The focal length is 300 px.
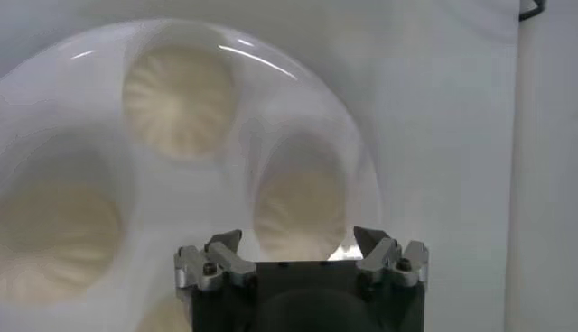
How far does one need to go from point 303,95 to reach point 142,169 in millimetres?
142

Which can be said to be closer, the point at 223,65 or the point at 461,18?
the point at 223,65

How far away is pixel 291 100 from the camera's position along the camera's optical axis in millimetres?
250

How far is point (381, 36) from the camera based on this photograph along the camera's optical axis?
0.282 m

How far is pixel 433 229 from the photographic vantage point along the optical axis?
0.301m

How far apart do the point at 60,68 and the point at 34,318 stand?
17.7 centimetres

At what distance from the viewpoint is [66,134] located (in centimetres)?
21.4

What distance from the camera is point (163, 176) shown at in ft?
0.778

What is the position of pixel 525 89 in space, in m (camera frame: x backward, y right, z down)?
(-0.312, 0.248, -0.086)

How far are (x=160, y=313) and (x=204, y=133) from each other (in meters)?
0.148

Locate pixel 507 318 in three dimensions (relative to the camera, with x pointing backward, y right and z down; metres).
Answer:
(-0.324, 0.238, 0.161)

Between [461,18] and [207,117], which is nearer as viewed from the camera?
[207,117]

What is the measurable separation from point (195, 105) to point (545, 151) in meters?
0.333

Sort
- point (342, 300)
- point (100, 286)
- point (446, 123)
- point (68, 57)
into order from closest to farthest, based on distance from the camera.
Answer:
point (342, 300)
point (68, 57)
point (100, 286)
point (446, 123)

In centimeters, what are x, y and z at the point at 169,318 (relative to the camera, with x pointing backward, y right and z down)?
(-23.3, -9.6, 11.6)

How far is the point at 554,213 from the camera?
0.932ft

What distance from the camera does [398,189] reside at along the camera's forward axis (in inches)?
11.44

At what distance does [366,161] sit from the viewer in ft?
0.864

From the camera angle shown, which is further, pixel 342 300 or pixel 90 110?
pixel 90 110

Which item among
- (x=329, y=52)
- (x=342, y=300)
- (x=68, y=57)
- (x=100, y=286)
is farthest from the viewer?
(x=329, y=52)

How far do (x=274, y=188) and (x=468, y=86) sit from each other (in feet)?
0.749

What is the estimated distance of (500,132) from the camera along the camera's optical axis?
1.039 feet

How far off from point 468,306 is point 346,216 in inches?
7.05
